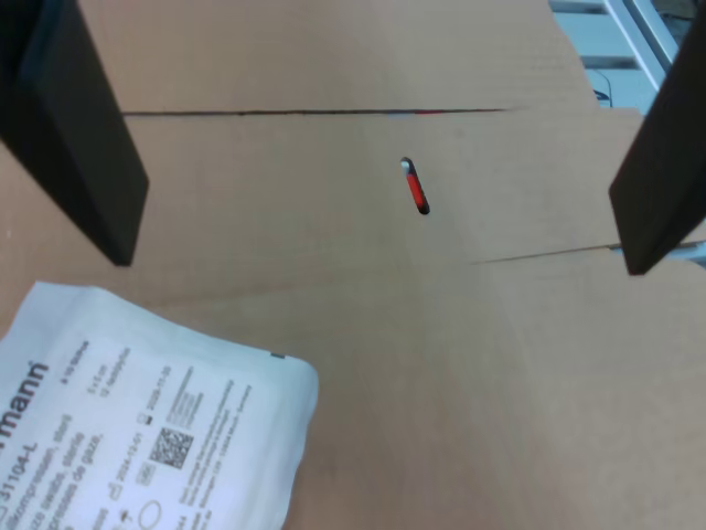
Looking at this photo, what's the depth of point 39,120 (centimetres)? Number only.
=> 8.5
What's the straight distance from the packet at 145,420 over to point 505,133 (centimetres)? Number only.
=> 20.1
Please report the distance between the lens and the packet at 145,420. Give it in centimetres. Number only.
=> 16.4
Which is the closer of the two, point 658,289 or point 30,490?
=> point 30,490
